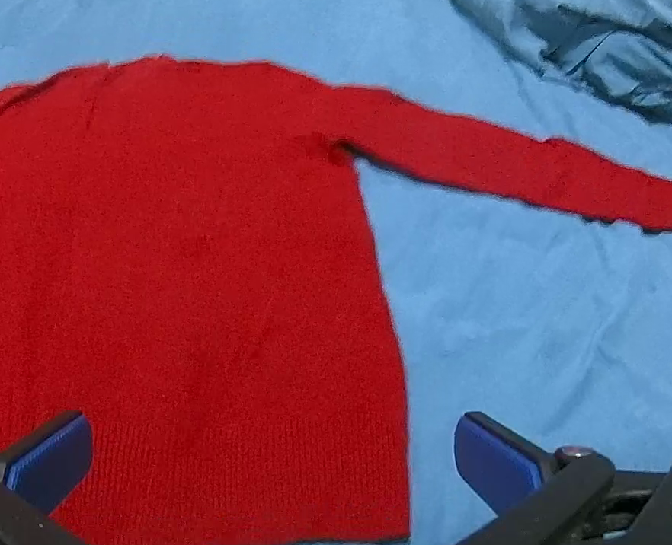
Please report the distance between the lens and the spot at pixel (560, 403). In centimetres, please. Just the number. -> 37
Depth of the spot at pixel (306, 164) from the viewer? In centimetres, please. Just the number. -> 53
So how far away from us is the spot at pixel (177, 62) in this picture? In centimetres, please. Just the number. -> 67
Distance of the spot at pixel (308, 224) from camera < 90 cm? -> Yes.
The spot at pixel (234, 150) is how far from the camera? In centimetres, please. Just the number. -> 54
